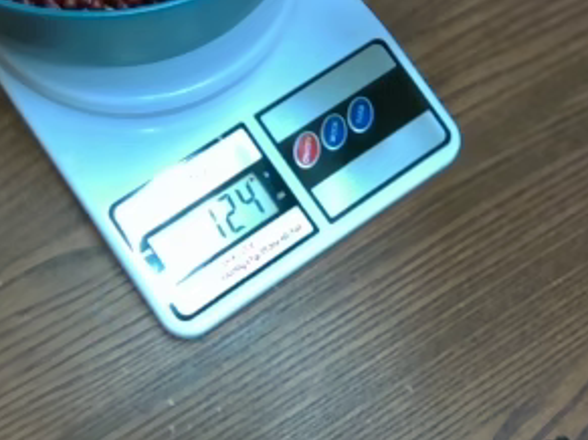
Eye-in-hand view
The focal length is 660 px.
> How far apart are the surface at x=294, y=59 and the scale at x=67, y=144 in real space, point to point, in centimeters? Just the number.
10.2
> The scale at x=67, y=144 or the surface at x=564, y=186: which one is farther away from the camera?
surface at x=564, y=186
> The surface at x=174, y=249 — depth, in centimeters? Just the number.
25.8
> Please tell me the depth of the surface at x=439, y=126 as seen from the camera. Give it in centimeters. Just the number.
29.3
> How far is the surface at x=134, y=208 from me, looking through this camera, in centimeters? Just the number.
25.9
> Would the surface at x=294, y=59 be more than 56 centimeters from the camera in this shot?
No.
